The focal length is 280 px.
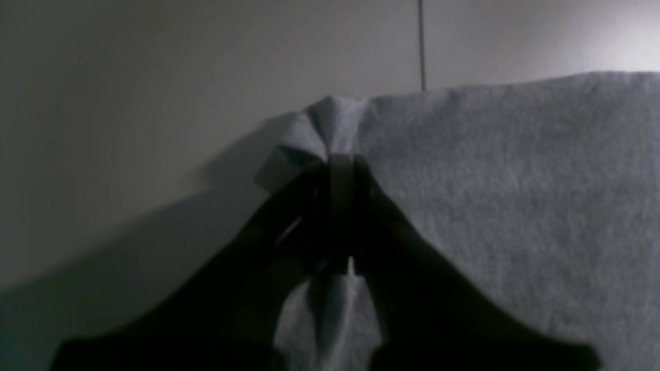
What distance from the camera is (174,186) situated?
0.390ft

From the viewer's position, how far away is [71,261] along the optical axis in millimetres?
118

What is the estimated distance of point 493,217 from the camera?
130 mm

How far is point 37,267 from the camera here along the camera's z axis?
116 mm

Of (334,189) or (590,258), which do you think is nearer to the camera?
(334,189)

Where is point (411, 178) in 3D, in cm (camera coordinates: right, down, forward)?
(3.3, -0.5, 12.2)

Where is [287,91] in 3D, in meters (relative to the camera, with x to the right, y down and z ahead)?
(-0.021, -0.042, 0.121)

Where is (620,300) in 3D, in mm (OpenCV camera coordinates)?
(146, 57, 140)

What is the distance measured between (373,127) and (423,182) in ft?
0.106

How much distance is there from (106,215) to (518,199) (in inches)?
7.21

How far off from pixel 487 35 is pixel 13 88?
0.203m

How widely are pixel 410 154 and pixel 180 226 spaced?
0.105 m

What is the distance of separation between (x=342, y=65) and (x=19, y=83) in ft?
0.435

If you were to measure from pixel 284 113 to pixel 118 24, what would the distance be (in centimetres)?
7.6

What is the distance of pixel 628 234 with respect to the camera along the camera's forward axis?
0.137 metres

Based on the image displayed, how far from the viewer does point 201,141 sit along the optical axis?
4.68 inches

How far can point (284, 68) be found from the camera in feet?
0.395

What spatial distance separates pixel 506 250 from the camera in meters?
0.132

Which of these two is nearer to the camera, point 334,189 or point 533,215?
point 334,189

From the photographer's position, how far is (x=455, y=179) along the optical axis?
0.126 metres
